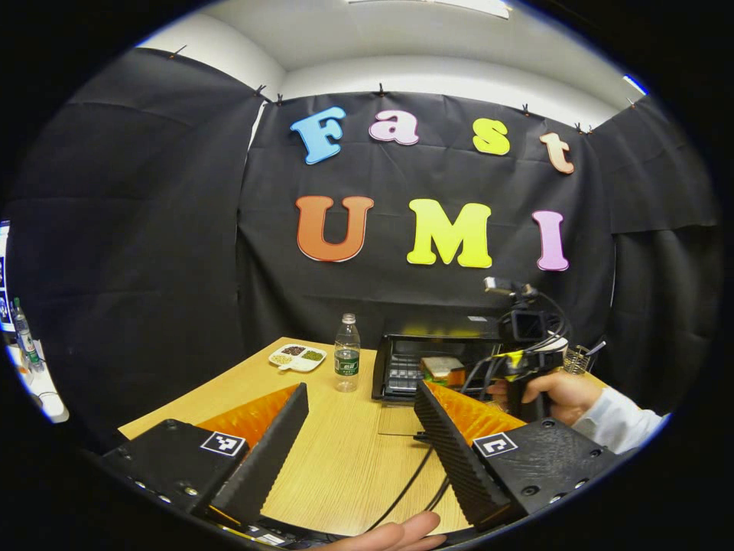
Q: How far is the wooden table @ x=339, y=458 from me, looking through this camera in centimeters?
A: In this image, the depth of the wooden table @ x=339, y=458 is roughly 28.7 centimeters.
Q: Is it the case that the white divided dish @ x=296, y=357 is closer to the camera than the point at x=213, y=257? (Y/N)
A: Y.
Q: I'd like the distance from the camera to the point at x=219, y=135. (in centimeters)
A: The range from the camera to the point at x=219, y=135 is 66.2 centimeters.
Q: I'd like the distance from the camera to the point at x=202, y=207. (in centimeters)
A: The point at x=202, y=207 is at a depth of 68.6 centimeters.
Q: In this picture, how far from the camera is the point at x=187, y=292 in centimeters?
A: Looking through the camera, the point at x=187, y=292 is about 66.6 centimeters away.
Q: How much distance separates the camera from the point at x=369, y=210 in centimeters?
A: The distance from the camera to the point at x=369, y=210 is 89.6 centimeters.
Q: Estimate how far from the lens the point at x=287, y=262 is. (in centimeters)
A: Measured from the camera, the point at x=287, y=262 is 90.6 centimeters away.
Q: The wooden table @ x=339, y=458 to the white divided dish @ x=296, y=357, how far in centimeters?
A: The vector from the wooden table @ x=339, y=458 to the white divided dish @ x=296, y=357 has a length of 39.3 centimeters.
